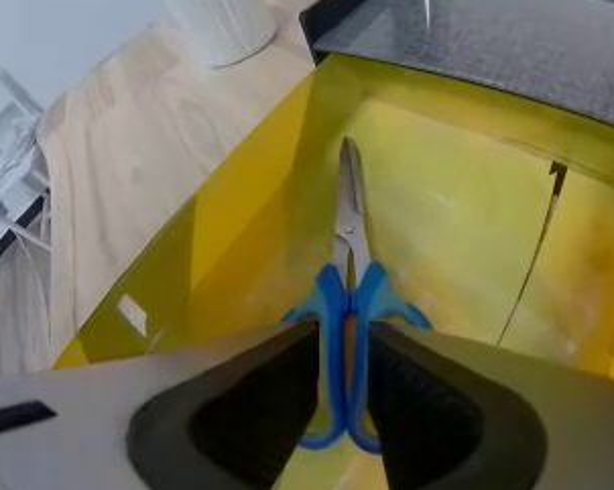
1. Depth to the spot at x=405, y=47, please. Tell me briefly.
Its depth is about 11.8 cm.
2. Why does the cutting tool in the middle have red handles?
Its handles are actually blue, not red.
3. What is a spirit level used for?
A spirit level is used to check whether a surface is perfectly horizontal or vertical.
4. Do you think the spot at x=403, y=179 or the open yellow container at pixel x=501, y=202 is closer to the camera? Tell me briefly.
The open yellow container at pixel x=501, y=202, by the look of it.
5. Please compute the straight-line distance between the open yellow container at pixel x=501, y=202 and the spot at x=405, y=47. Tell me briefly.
That's roughly 9.0 cm.
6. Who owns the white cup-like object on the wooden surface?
I can't tell from the photo who owns it.
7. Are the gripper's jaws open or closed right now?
The gripper is open, with a gap between its two dark fingers.
